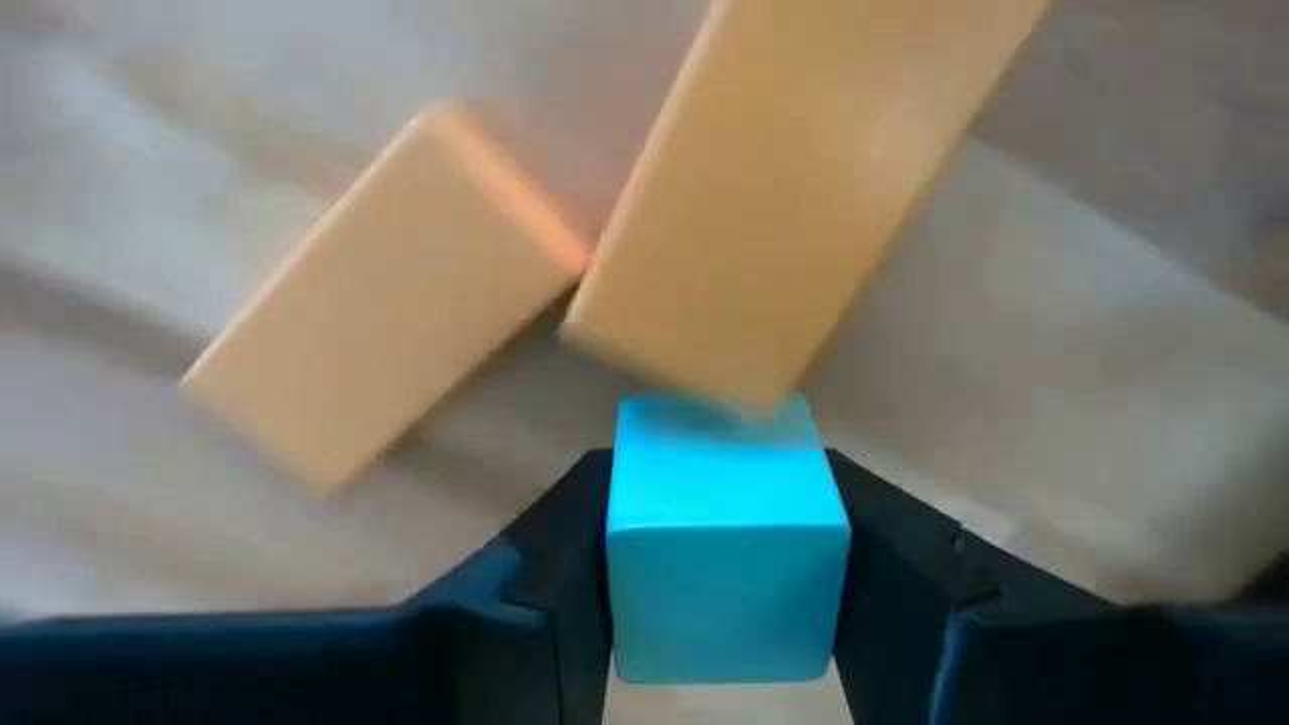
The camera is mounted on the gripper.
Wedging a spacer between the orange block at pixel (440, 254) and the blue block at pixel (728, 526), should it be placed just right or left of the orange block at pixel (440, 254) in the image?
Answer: Right
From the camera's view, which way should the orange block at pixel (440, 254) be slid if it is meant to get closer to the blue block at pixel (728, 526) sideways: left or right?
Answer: Right
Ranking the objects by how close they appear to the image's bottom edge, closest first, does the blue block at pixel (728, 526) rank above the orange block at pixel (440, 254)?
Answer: Yes
